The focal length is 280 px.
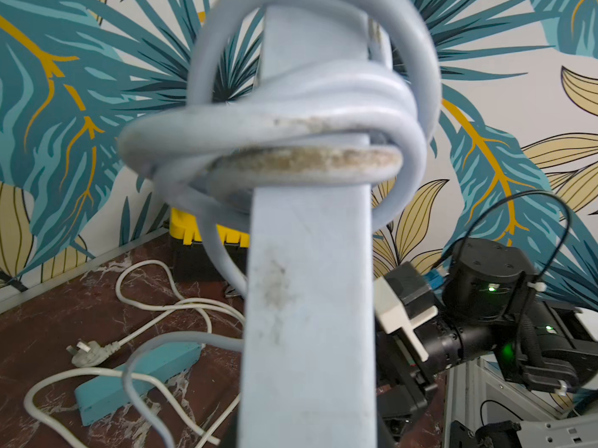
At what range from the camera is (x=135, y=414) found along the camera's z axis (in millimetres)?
402

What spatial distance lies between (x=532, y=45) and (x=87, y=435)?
0.867 meters

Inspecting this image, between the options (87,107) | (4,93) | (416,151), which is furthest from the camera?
(87,107)

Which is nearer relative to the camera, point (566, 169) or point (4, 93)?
point (4, 93)

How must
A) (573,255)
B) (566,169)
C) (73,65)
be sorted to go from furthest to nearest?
(573,255) → (566,169) → (73,65)

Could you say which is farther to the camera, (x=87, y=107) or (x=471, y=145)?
(x=471, y=145)

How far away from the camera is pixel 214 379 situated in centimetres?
47.3

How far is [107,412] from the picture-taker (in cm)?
38.5

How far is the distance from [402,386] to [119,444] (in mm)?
378

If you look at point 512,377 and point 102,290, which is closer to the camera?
point 512,377

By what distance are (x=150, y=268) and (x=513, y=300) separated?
600 millimetres

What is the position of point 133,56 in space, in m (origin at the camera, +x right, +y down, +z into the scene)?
(-0.262, -0.248, 0.463)

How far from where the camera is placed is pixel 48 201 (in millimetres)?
459

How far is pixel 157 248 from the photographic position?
629 mm

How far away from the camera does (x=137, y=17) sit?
441 millimetres

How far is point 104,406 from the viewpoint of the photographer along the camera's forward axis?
0.375 m

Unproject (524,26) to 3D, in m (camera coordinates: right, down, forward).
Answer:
(0.380, -0.311, 0.475)

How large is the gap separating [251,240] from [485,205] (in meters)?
0.668

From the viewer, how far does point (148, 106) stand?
52.5cm

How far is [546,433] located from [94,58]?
811 millimetres

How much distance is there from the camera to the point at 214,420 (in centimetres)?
7.4

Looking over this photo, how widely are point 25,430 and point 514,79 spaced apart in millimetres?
882

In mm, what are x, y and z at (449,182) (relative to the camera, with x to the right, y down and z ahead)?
(328, -83, 611)
